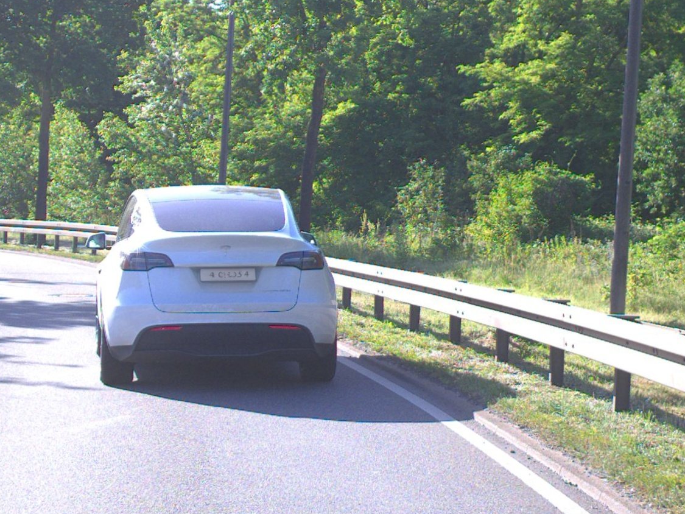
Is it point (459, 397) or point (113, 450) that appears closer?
point (113, 450)

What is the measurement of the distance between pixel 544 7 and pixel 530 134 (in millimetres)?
6003

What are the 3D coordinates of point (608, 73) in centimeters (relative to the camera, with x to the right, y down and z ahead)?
(725, -498, 5680)

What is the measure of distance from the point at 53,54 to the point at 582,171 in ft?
46.4

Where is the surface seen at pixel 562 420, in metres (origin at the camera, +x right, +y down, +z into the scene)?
(1.38, 1.02, 13.16)

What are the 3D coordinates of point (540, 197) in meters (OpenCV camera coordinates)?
(4.59, -1.37, 48.20)

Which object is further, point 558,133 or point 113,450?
point 558,133

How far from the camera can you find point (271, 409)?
14.8 metres

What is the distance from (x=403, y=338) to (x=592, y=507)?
1013cm

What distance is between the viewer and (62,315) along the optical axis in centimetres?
2604

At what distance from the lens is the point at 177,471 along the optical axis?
11.6 m

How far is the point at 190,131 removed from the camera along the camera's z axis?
6816 cm

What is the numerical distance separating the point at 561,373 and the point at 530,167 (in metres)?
38.9

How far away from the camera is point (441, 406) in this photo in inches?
592

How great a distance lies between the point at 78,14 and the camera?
53.0 metres

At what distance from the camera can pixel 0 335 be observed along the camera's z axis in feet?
73.6

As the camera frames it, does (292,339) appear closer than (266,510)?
No

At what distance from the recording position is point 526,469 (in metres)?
11.7

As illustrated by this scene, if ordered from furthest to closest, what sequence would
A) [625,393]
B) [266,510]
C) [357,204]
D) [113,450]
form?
[357,204]
[625,393]
[113,450]
[266,510]

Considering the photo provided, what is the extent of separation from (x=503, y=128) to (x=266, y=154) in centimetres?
719

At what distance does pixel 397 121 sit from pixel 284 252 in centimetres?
4636

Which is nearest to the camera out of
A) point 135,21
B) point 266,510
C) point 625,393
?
point 266,510

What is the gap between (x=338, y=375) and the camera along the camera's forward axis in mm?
16593
